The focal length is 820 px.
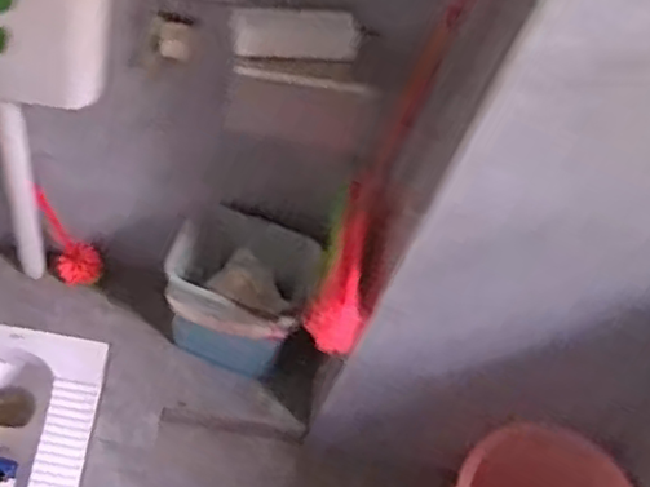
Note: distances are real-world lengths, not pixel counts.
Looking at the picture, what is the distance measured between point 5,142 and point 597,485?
1.177 meters

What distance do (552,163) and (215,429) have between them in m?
0.770

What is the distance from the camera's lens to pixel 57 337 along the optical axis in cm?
164.0

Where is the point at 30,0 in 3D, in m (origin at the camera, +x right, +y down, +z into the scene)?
(-0.414, -0.338, 1.129)

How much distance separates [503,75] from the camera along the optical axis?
3.028 ft

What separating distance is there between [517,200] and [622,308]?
8.88 inches

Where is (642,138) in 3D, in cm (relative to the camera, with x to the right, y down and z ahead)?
(39.1, -12.5, 119.2)

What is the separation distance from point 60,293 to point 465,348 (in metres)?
0.828

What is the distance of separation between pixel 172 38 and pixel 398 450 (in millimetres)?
824

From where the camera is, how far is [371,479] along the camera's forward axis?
1542mm

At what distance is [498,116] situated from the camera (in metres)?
0.957

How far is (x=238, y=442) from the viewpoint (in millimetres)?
1577

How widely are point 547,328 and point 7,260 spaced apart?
3.409 feet

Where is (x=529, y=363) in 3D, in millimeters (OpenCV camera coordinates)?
(316, 202, 1418)

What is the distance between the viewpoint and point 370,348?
1.496 metres

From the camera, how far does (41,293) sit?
1.675m

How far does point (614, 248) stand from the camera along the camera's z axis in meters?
1.278

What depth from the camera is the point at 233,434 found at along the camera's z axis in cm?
157.9
